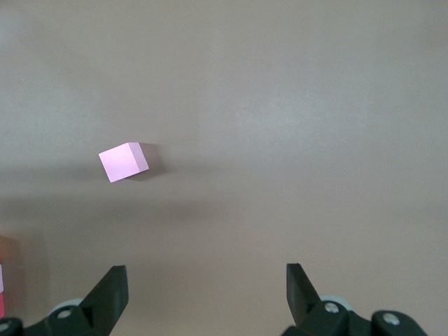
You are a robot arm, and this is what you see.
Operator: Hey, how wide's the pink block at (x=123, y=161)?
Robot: roughly 2.9 inches
